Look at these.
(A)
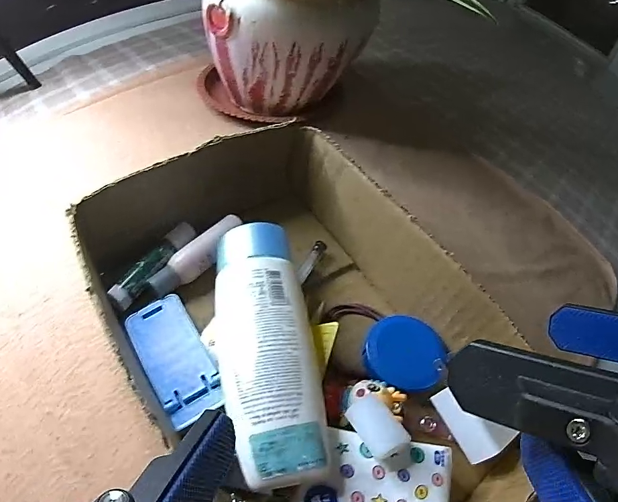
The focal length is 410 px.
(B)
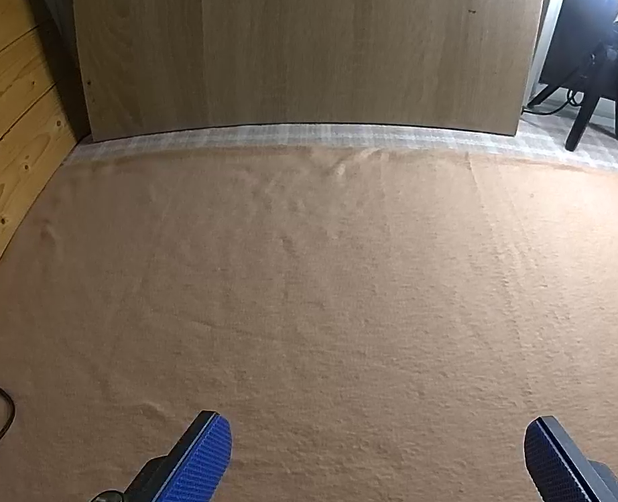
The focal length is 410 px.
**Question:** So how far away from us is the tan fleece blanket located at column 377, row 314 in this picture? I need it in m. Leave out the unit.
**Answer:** 0.310

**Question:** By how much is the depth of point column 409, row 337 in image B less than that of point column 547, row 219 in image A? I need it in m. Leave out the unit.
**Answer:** 0.102

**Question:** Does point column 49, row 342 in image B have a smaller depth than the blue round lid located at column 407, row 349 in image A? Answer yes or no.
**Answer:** no

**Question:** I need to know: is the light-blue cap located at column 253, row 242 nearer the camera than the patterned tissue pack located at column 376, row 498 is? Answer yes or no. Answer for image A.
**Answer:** no

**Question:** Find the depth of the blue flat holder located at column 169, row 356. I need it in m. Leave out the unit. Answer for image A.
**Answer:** 0.229

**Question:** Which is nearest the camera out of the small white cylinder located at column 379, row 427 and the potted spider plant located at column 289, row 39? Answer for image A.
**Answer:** small white cylinder

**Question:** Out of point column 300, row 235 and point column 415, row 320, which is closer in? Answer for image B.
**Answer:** point column 415, row 320

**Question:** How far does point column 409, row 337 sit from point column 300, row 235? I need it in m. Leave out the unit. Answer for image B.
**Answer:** 0.136

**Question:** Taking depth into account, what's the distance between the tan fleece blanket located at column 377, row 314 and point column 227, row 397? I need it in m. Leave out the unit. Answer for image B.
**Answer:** 0.128

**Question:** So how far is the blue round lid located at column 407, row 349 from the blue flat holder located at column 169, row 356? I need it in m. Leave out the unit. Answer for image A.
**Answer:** 0.144

